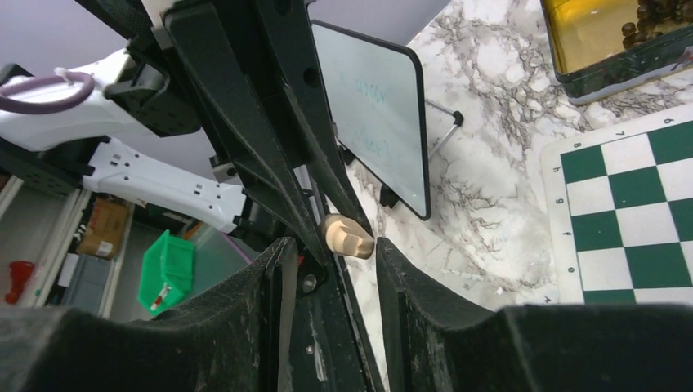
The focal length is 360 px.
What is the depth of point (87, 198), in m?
2.170
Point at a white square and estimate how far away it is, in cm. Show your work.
Location: (605, 273)
Opposite edges: (603, 249), (607, 289)
Apparent size = sqrt((607 - 603)^2 + (289 - 249)^2) = 40 px
Actual size ≈ 3.6 cm
Distance from the camera = focal length * actual size / apparent size = 360 * 3.6 / 40 = 32.4 cm
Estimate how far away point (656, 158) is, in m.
0.322
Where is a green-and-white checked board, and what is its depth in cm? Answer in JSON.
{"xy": [617, 171], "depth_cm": 34.0}
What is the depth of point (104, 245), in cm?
204.6
